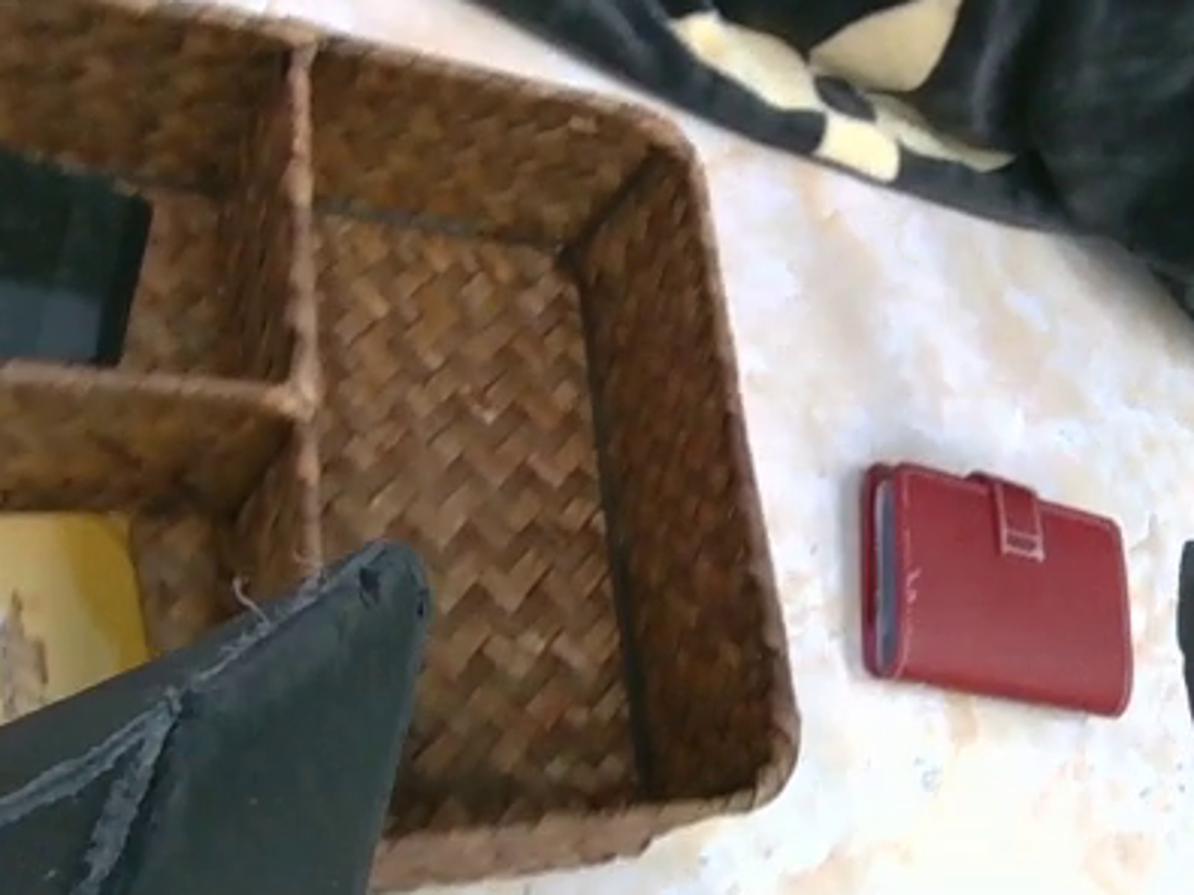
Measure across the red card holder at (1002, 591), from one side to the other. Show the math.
True size ≈ 7.6 cm
Edges: (979, 693), (1014, 481)
Size in pixels = sqrt((1014 - 979)^2 + (693 - 481)^2) = 215 px
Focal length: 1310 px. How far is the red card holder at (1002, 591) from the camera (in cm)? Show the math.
Distance = focal length * true size / size in pixels = 1310 * 7.6 / 215 = 46.3 cm
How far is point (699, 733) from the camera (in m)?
0.334
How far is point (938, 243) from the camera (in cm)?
53.3
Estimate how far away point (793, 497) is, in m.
0.437
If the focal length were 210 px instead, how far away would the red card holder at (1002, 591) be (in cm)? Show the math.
Distance = focal length * true size / size in pixels = 210 * 7.6 / 215 = 7.4 cm
